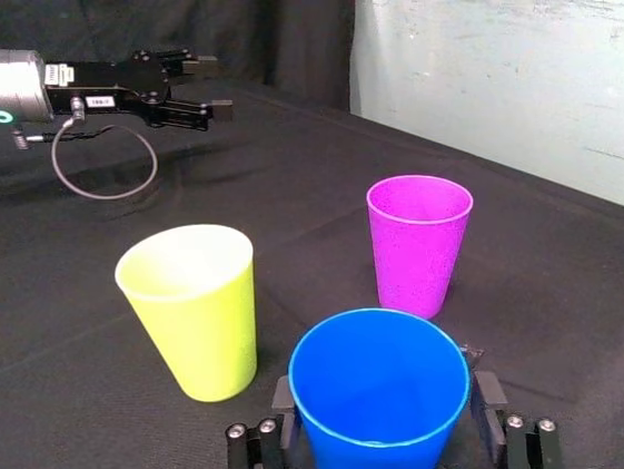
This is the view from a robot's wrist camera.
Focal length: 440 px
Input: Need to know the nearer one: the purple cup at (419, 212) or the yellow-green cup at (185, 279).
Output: the yellow-green cup
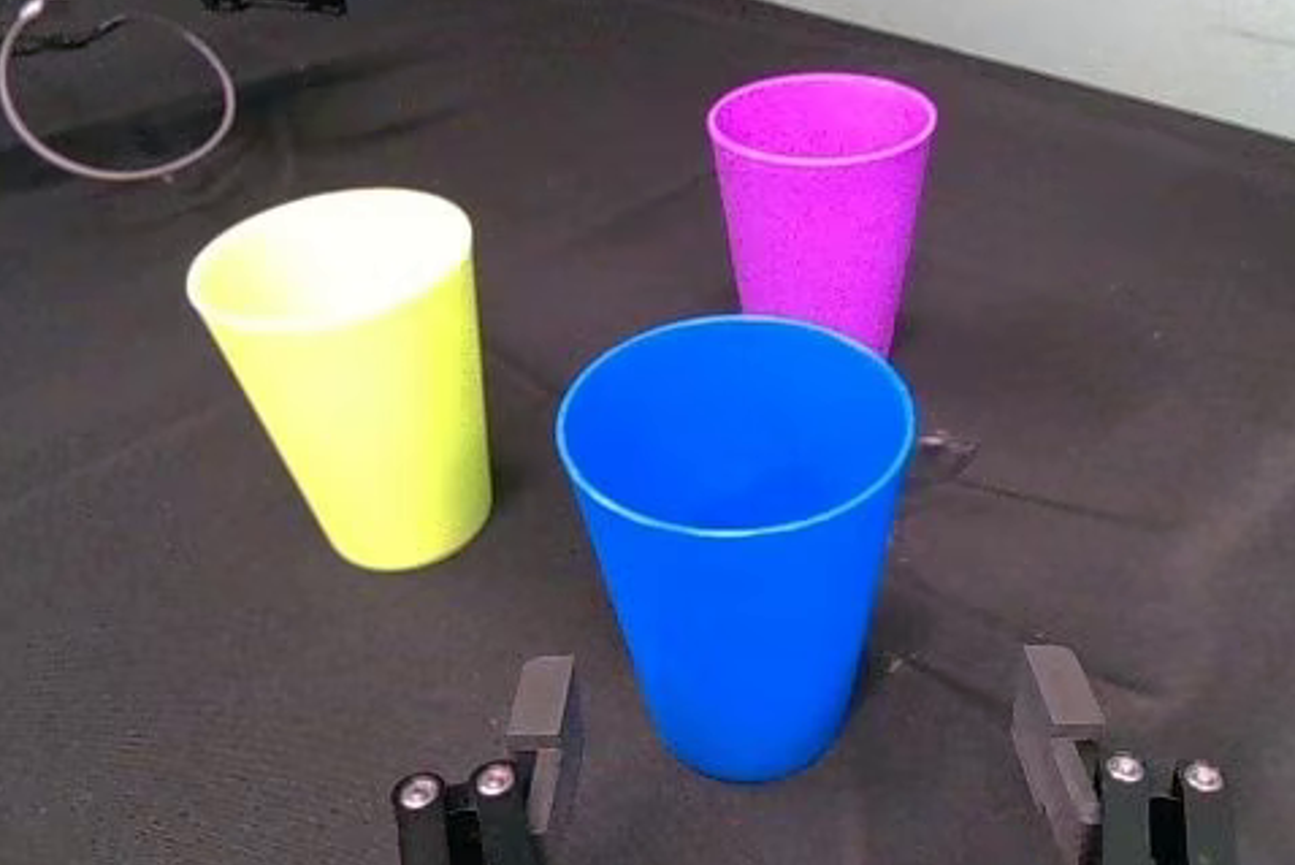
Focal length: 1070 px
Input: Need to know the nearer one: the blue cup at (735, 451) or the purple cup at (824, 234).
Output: the blue cup
